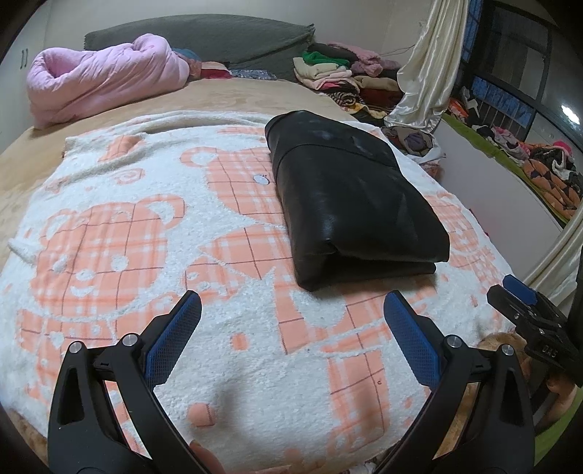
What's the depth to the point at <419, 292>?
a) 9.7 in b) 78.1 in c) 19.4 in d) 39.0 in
a
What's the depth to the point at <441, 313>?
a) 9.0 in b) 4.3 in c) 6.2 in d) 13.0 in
a
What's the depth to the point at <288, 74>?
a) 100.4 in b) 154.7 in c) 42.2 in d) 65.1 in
d
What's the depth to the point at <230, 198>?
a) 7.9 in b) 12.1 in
b
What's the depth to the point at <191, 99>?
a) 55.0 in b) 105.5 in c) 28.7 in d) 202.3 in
c
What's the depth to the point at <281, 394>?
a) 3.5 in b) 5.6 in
b
